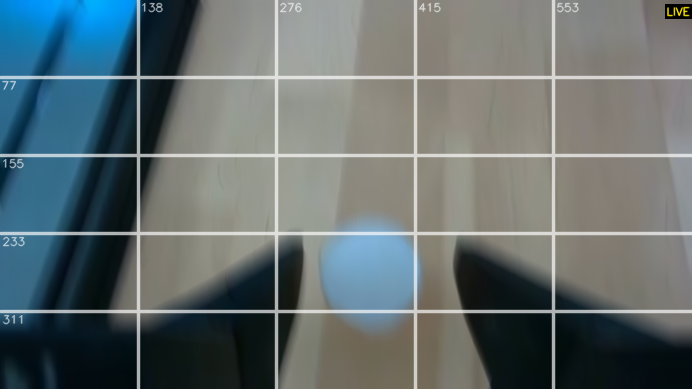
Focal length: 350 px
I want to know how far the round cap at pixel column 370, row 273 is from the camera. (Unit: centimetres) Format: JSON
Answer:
{"answer_cm": 8.5}
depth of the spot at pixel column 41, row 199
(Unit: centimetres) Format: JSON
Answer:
{"answer_cm": 18.2}
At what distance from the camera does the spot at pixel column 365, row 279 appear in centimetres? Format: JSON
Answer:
{"answer_cm": 8.5}
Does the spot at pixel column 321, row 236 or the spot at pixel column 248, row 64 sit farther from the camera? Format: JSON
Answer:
{"answer": "spot at pixel column 248, row 64"}
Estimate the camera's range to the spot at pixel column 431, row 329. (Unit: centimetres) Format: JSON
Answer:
{"answer_cm": 14.0}
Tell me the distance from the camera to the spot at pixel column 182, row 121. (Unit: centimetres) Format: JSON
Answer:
{"answer_cm": 18.4}
